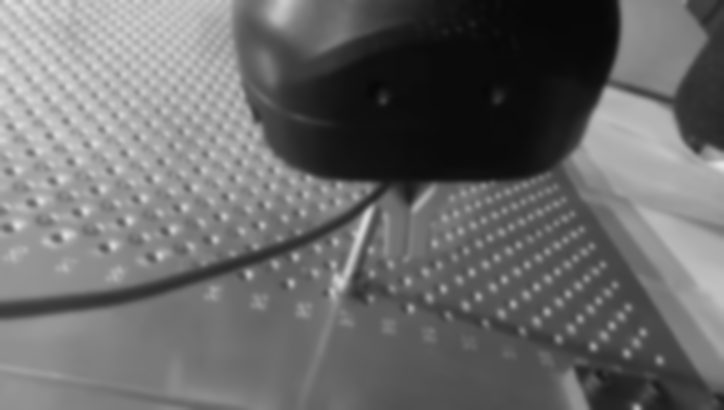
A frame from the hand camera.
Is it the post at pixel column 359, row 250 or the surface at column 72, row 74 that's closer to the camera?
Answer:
the post at pixel column 359, row 250
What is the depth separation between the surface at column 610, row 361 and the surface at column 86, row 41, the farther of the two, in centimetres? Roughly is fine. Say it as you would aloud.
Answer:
thirteen centimetres
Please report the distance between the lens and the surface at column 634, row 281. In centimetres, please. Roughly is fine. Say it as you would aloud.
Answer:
thirty-four centimetres
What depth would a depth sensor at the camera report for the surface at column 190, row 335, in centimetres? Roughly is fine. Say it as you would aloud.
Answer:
twenty centimetres
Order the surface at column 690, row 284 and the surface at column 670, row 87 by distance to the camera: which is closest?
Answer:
the surface at column 690, row 284
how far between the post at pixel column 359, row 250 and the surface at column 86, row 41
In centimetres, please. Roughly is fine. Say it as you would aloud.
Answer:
thirty centimetres
